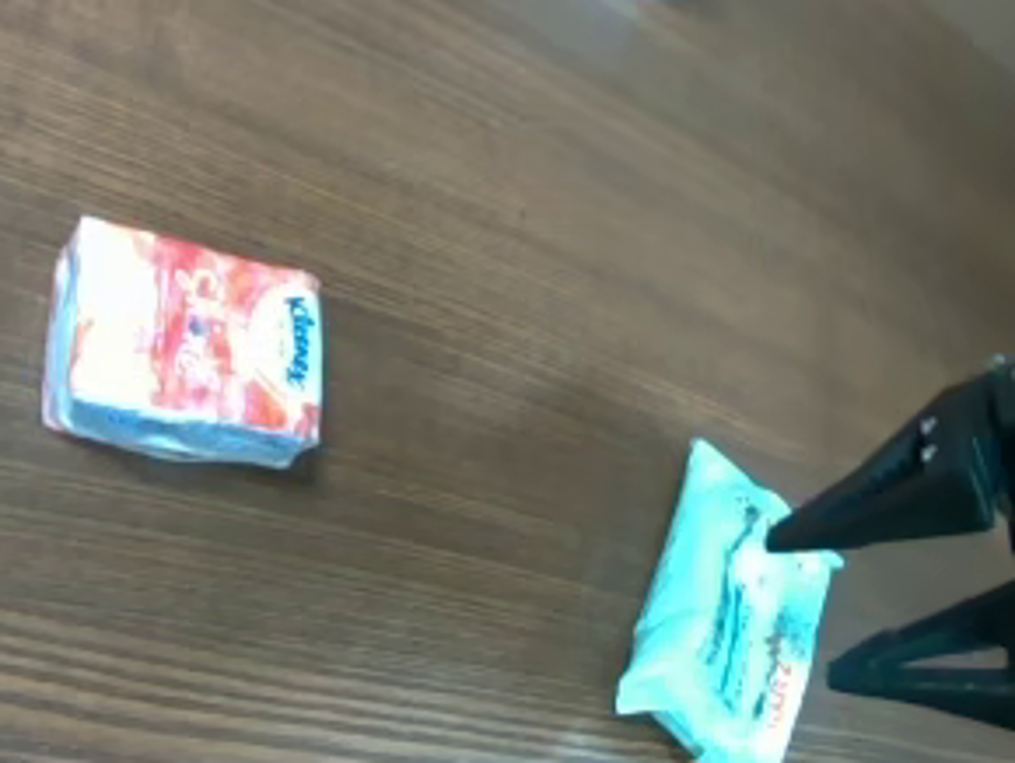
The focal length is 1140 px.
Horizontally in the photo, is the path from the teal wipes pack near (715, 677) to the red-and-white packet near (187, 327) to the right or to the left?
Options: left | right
left
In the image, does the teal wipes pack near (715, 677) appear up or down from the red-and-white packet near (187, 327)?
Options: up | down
down
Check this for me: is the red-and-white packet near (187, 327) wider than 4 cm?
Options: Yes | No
Yes
